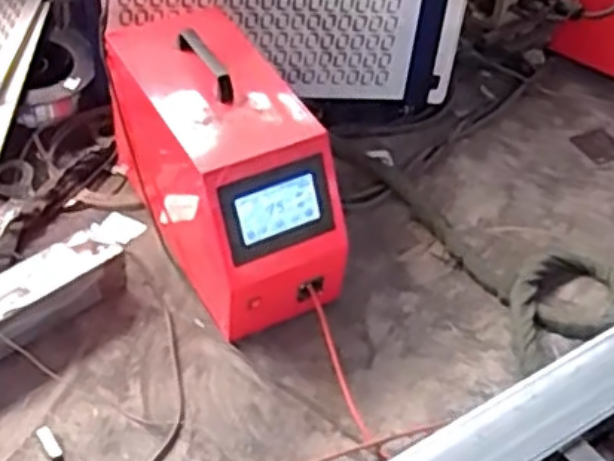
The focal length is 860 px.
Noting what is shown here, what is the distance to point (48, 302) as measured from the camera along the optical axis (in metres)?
1.559

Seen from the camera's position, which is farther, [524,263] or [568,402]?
[524,263]

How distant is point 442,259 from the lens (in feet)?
6.056

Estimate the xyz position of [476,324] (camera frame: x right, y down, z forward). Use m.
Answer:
(0.334, 0.186, 1.729)

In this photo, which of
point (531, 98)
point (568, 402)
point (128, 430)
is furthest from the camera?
point (531, 98)

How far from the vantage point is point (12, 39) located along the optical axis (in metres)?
2.110

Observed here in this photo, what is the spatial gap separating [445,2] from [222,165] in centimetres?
77.6

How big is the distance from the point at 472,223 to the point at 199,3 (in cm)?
77.3

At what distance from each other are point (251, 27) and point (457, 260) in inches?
27.19

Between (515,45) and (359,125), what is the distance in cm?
53.1

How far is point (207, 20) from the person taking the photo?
1.850m

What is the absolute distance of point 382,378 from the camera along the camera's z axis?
1.631m

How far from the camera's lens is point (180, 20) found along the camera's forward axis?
6.231 feet

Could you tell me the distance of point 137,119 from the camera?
1.972 meters

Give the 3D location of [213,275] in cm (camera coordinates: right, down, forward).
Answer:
(-18.6, 9.0, 170.7)

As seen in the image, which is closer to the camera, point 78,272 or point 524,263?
point 78,272

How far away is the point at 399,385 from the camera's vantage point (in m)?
1.615

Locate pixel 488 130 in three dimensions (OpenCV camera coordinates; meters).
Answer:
(0.440, -0.244, 2.118)

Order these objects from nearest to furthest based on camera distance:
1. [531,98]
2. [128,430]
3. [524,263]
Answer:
1. [128,430]
2. [524,263]
3. [531,98]

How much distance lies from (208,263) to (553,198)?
0.841 m

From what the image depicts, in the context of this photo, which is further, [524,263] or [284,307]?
[524,263]

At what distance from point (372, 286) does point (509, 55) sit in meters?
0.884

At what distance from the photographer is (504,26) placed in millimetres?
2277
